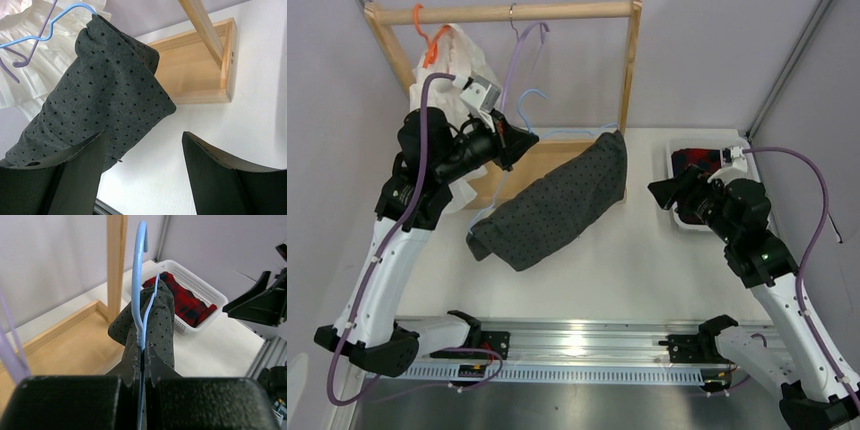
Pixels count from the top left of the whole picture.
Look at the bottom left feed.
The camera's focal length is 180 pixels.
Give the depth of the skirt near (159, 327) relative to the camera.
A) 0.20 meters B) 0.42 meters C) 0.29 meters
-> C) 0.29 meters
pixel (104, 274) further from lens than pixel (39, 283)
A) Yes B) No
-> A) Yes
Give me the range from the camera to pixel (67, 369).
A) 0.40 meters B) 0.56 meters C) 1.11 meters D) 0.79 meters
-> B) 0.56 meters
At what distance from the camera does pixel (262, 248) appear?
A) 0.29 meters B) 0.44 meters C) 0.66 meters
-> C) 0.66 meters
Who's closer to the camera, pixel (257, 297) or pixel (39, 284)?
A) pixel (39, 284) B) pixel (257, 297)
-> B) pixel (257, 297)
Estimate the distance between the camera and pixel (60, 334).
A) 2.58 meters B) 0.62 meters C) 5.26 meters D) 1.27 meters
-> B) 0.62 meters
